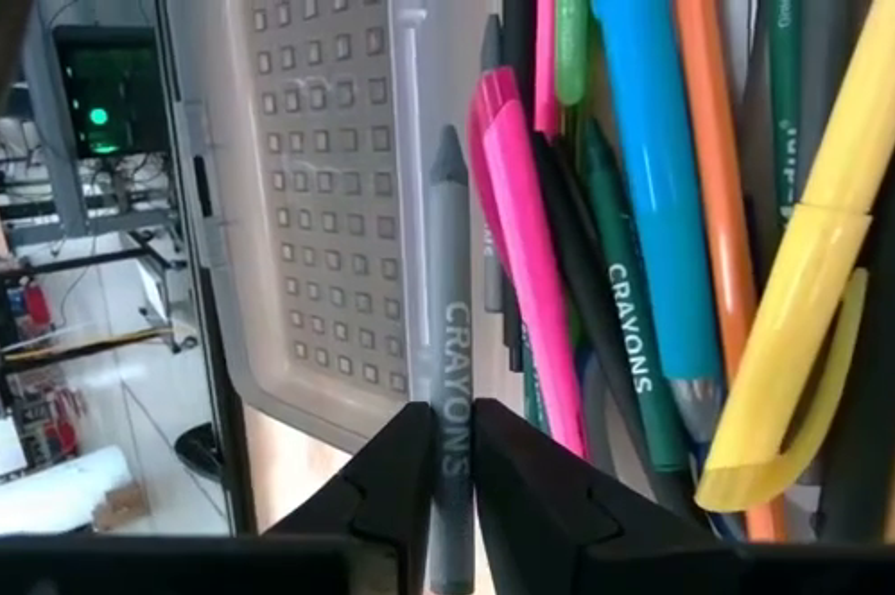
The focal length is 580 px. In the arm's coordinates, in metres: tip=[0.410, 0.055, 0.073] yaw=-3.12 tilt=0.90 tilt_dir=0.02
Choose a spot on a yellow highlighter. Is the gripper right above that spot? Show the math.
Yellow highlighter: at (800, 269)
Spot straight below the gripper: (618, 358)
Error right in the image ~ 0.037 m
Error up in the image ~ 0.030 m
Image right, in the arm's axes = (cos(yaw), sin(yaw)) = (cos(-3.12), sin(-3.12)) = (-1.000, -0.022)
Image up, in the arm's axes = (-sin(yaw), cos(yaw)) = (0.022, -1.000)
Move = error right * image right + error up * image up = 0.037 * (-1.000, -0.022) + 0.030 * (0.022, -1.000) = (-0.036, -0.031) m
Target = tip + move = (0.410, 0.055) + (-0.036, -0.031) = (0.374, 0.024) m
Length of the move = sqrt((-0.036)**2 + (-0.031)**2) = 0.048 m
Lined up (within 0.02 m)? 0.048 >= 0.02, so no
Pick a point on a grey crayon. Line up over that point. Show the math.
Grey crayon: at (449, 431)
Spot straight below the gripper: (618, 358)
Error right in the image ~ 0.006 m, ignoring height (the point only appears left of the landing spot because of the viewpoint)
Error up in the image ~ 0.005 m, ignoring height (the point only appears below the landing spot because of the viewpoint)
Image right, in the arm's axes = (cos(yaw), sin(yaw)) = (cos(-3.12), sin(-3.12)) = (-1.000, -0.022)
Image up, in the arm's axes = (-sin(yaw), cos(yaw)) = (0.022, -1.000)
Move = error right * image right + error up * image up = 0.006 * (-1.000, -0.022) + 0.005 * (0.022, -1.000) = (-0.006, -0.005) m
Target = tip + move = (0.410, 0.055) + (-0.006, -0.005) = (0.404, 0.050) m
Length of the move = sqrt((-0.006)**2 + (-0.005)**2) = 0.008 m
Lined up already (within 0.02 m)? 0.008 < 0.02, so yes
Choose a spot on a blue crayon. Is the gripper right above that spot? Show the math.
Blue crayon: at (651, 180)
Spot straight below the gripper: (618, 358)
Error right in the image ~ 0.004 m
Error up in the image ~ 0.043 m
Image right, in the arm's axes = (cos(yaw), sin(yaw)) = (cos(-3.12), sin(-3.12)) = (-1.000, -0.022)
Image up, in the arm's axes = (-sin(yaw), cos(yaw)) = (0.022, -1.000)
Move = error right * image right + error up * image up = 0.004 * (-1.000, -0.022) + 0.043 * (0.022, -1.000) = (-0.003, -0.043) m
Target = tip + move = (0.410, 0.055) + (-0.003, -0.043) = (0.407, 0.012) m
Length of the move = sqrt((-0.003)**2 + (-0.043)**2) = 0.043 m
Lined up (within 0.02 m)? 0.043 >= 0.02, so no
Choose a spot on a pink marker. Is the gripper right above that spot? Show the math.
Pink marker: at (531, 269)
Spot straight below the gripper: (618, 358)
Error right in the image ~ -0.023 m
Error up in the image ~ 0.018 m
Image right, in the arm's axes = (cos(yaw), sin(yaw)) = (cos(-3.12), sin(-3.12)) = (-1.000, -0.022)
Image up, in the arm's axes = (-sin(yaw), cos(yaw)) = (0.022, -1.000)
Move = error right * image right + error up * image up = -0.023 * (-1.000, -0.022) + 0.018 * (0.022, -1.000) = (0.023, -0.017) m
Target = tip + move = (0.410, 0.055) + (0.023, -0.017) = (0.433, 0.038) m
Length of the move = sqrt(0.023**2 + (-0.017)**2) = 0.029 m
Lined up (within 0.02 m)? 0.029 >= 0.02, so no
